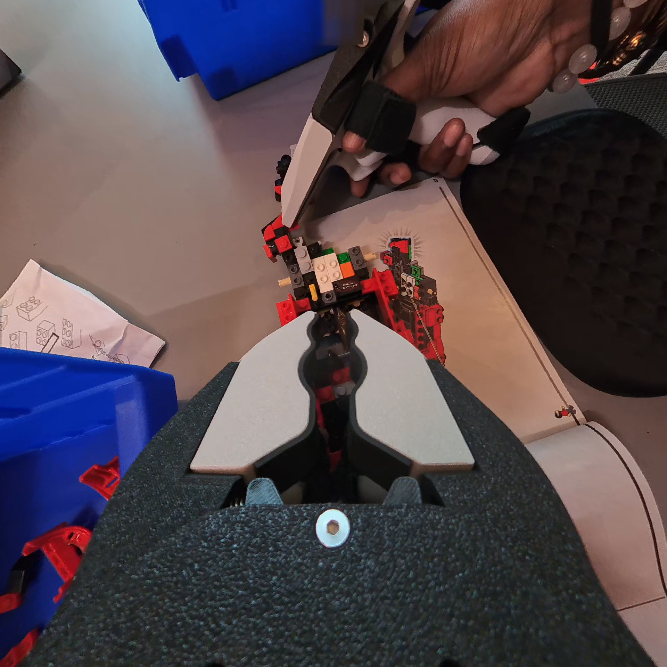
depth of the surface at column 182, row 603 (centimetres): 4.2
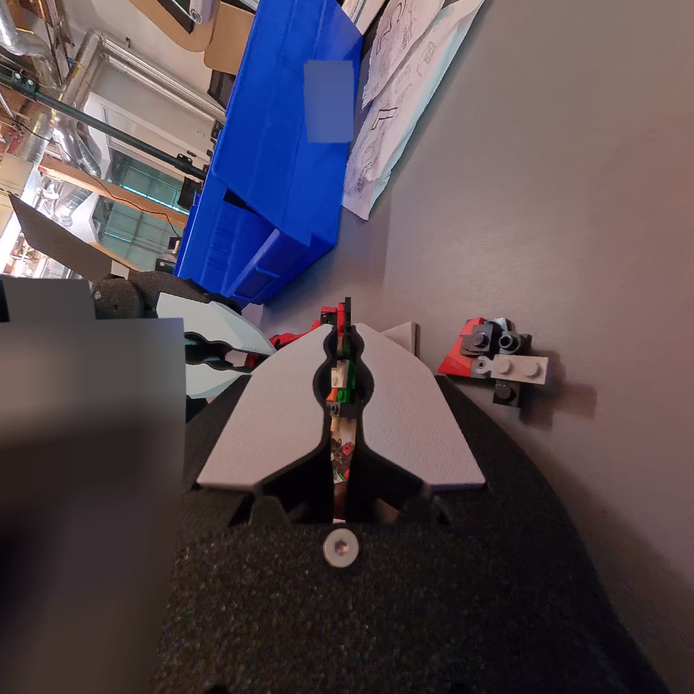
depth of the surface at column 467, row 349 (centimetres): 10.8
